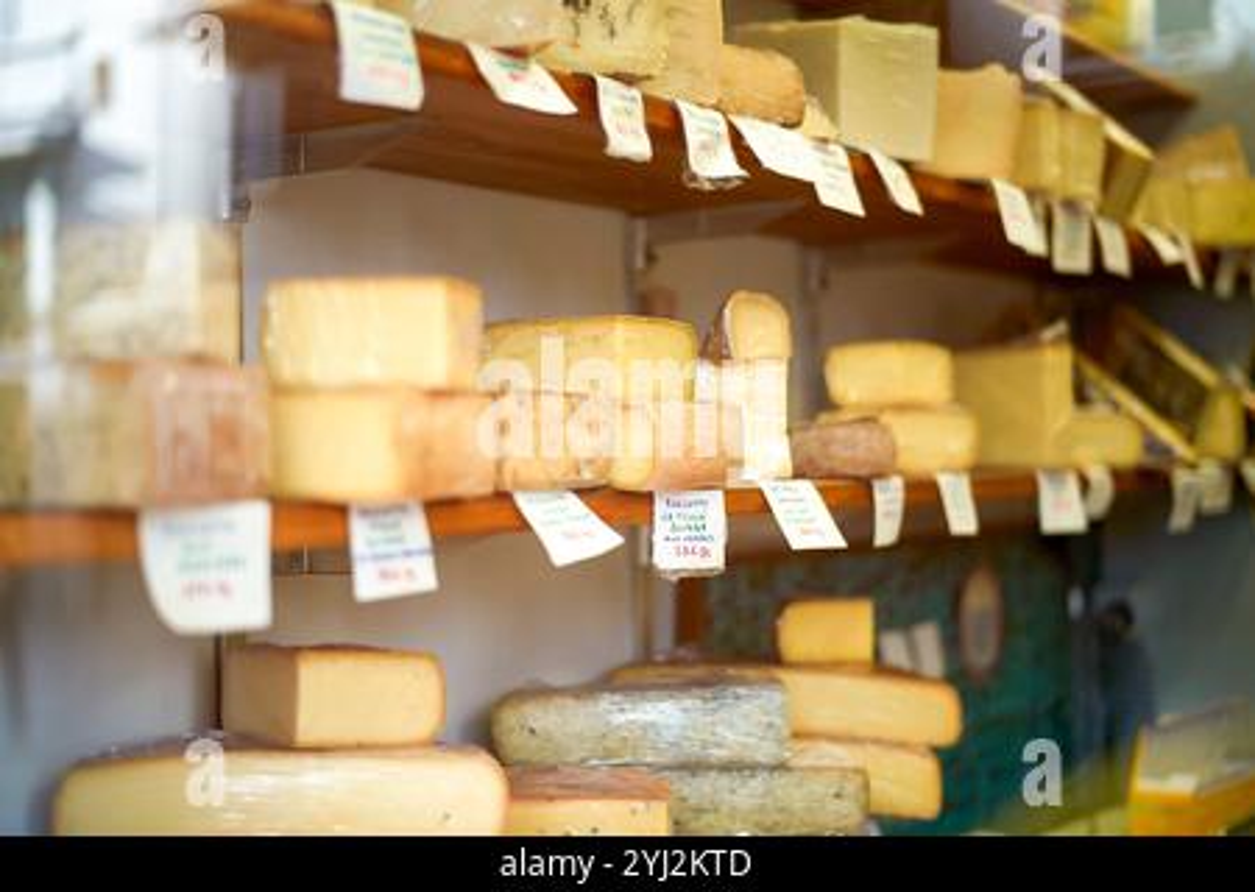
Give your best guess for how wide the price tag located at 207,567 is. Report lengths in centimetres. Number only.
9.3
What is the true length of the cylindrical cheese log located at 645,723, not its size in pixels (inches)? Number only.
9.5
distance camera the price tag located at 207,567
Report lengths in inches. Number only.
65.5
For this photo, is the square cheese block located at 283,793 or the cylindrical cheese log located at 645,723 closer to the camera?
square cheese block
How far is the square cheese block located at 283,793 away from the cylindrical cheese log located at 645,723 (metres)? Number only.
0.449
